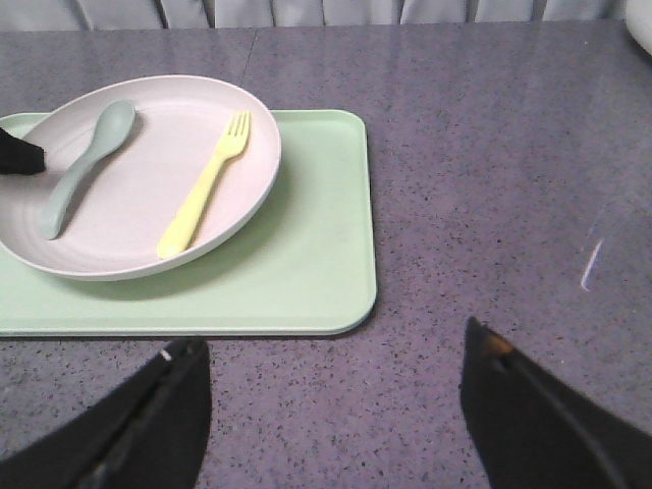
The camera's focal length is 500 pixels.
What is the full left/right, up/down, forward/back move of the jaws toward the grey-green spoon seen at (114,124)? Round it. Reply in plain English.
Shift 19 cm to the left, 0 cm up and 36 cm forward.
Sideways adjustment for the pale yellow fork seen at (177,236)? Round it. Reply in plain English.
About 12 cm to the left.
What is the depth gap between the gripper fingertips and the pale yellow fork seen at (177,236), along the approach direction only? Round it. Reply in plain English.
Something like 26 cm.
How far should I advance the hand so its fingertips are level with the light-green tray seen at (295,274)? Round it. Reply in plain English.
23 cm ahead.
Should the jaws be shifted right to match up with the light-green tray seen at (295,274)?
nope
